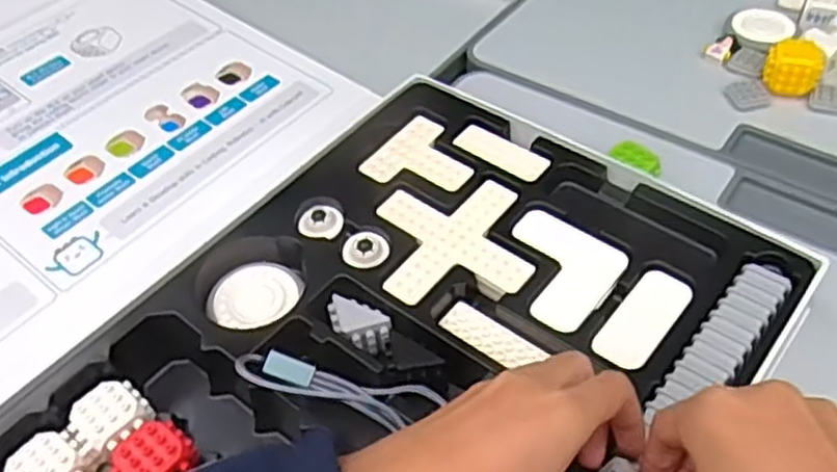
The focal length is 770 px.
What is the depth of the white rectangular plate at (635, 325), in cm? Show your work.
Edge pixels: (675, 277), (610, 362)
Physical size ≈ 5.7 cm
Apparent size = sqrt((675 - 610)^2 + (362 - 277)^2) = 107 px
Distance = focal length * physical size / apparent size = 770 * 5.7 / 107 = 41.0 cm
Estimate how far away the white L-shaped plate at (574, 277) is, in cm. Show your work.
Edge pixels: (511, 231), (615, 284)
Physical size ≈ 6.7 cm
Apparent size = sqrt((615 - 511)^2 + (284 - 231)^2) = 117 px
Distance = focal length * physical size / apparent size = 770 * 6.7 / 117 = 44.1 cm
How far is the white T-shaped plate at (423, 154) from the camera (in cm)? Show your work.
Edge pixels: (377, 182), (442, 125)
Physical size ≈ 5.6 cm
Apparent size = sqrt((442 - 377)^2 + (182 - 125)^2) = 86 px
Distance = focal length * physical size / apparent size = 770 * 5.6 / 86 = 50.1 cm
